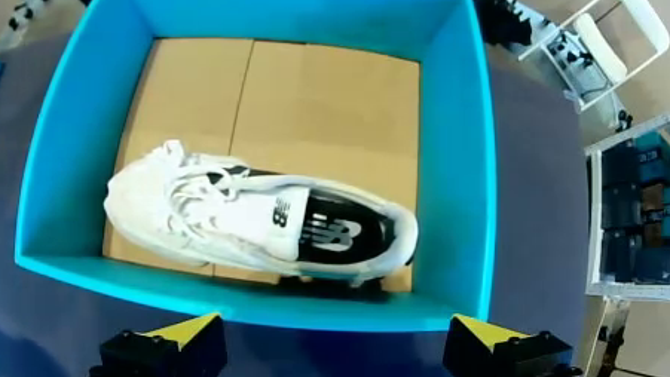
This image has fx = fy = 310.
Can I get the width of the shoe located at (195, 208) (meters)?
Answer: 0.070
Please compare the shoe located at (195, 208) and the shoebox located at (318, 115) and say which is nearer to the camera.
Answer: shoe
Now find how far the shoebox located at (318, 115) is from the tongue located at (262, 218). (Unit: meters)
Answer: 0.167
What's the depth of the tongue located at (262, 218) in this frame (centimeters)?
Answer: 21.7
